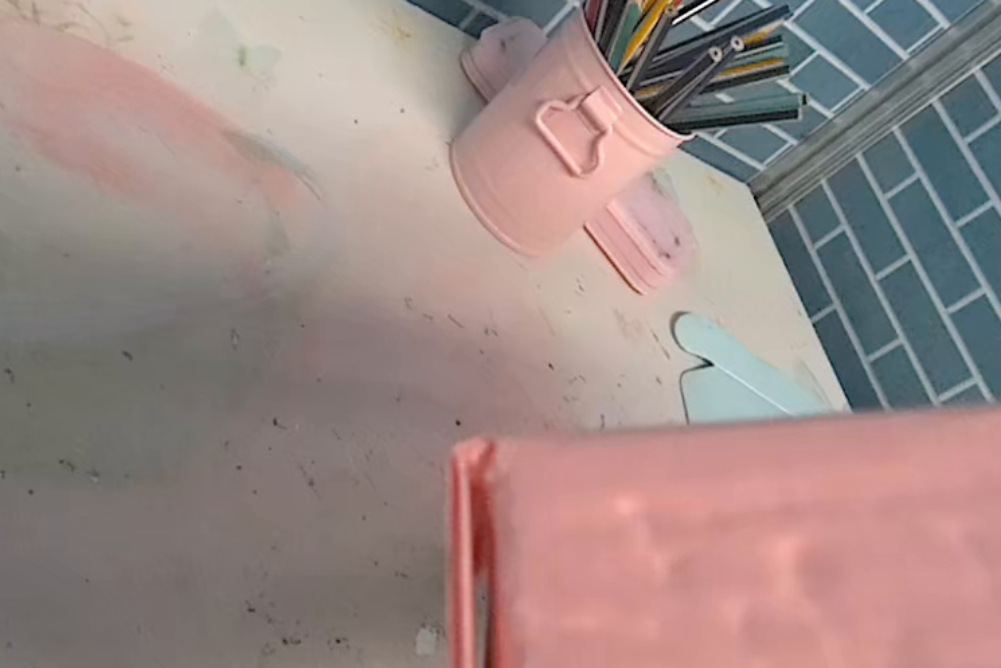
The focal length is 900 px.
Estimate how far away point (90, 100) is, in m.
0.383
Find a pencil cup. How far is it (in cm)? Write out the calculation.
Location: (560, 137)
Opposite edges: (472, 210), (621, 82)
Span in pixels = √((621 - 472)² + (210 - 82)²) = 196 px
True span ≈ 11.4 cm
Depth = focal length × true span / span in pixels = 900 × 11.4 / 196 = 52.3 cm
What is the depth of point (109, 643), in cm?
27.9
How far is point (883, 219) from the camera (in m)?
0.894
